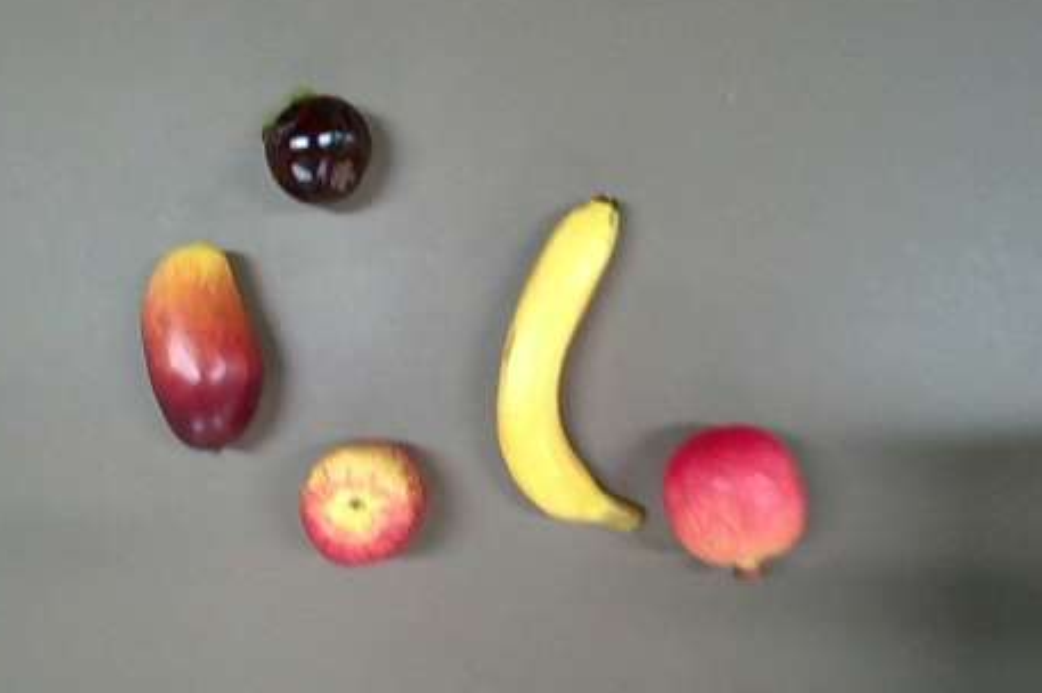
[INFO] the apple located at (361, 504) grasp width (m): 0.069
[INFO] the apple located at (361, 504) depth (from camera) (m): 0.496
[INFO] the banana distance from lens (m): 0.501
